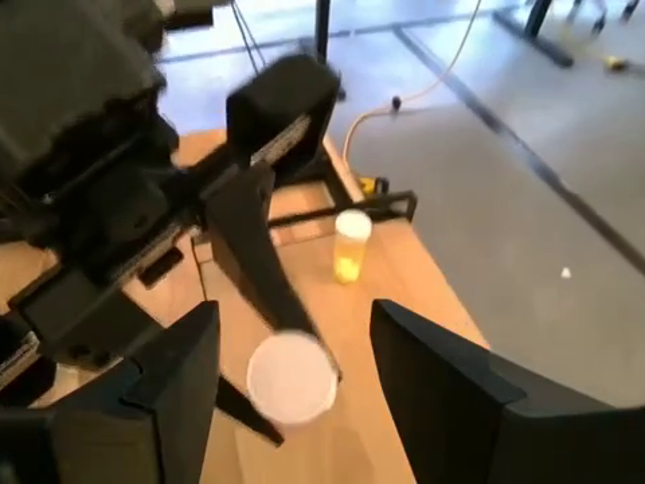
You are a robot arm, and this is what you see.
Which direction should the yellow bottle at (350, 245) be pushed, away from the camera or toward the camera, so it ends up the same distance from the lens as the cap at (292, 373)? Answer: toward the camera
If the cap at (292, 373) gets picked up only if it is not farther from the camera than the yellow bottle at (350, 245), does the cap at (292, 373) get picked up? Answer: yes
